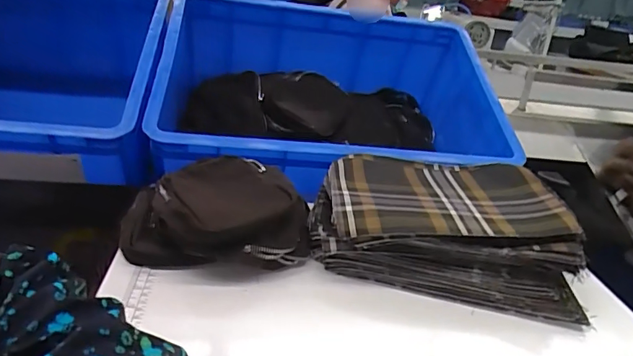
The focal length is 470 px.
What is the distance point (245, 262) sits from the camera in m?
0.47

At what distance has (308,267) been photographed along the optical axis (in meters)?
0.50

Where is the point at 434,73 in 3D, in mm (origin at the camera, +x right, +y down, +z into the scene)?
(230, -204, 921)

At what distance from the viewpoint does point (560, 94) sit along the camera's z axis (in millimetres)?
1122

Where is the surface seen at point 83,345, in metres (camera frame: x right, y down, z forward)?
(-0.133, 0.095, 0.270)

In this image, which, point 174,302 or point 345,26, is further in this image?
point 345,26

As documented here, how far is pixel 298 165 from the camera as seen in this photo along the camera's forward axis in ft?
2.07

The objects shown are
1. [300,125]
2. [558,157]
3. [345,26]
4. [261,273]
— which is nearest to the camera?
[261,273]

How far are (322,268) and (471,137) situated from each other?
48.5 centimetres

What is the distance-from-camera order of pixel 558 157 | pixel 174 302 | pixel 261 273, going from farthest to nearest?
pixel 558 157
pixel 261 273
pixel 174 302

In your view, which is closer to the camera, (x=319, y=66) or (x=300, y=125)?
(x=300, y=125)

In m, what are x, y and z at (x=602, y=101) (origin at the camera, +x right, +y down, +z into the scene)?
(0.683, -0.183, 1.128)

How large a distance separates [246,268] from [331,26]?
1.706 feet

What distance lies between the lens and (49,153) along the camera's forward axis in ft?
1.86

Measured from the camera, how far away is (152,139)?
1.884 ft

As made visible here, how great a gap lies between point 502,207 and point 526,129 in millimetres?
596

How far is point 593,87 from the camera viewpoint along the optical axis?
3.687 ft

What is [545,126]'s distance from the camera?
1.05 meters

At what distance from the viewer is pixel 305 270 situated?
49.4 centimetres

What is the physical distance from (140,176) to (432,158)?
1.294 ft

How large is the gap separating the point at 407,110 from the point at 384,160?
0.34 m

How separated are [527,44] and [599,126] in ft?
4.38
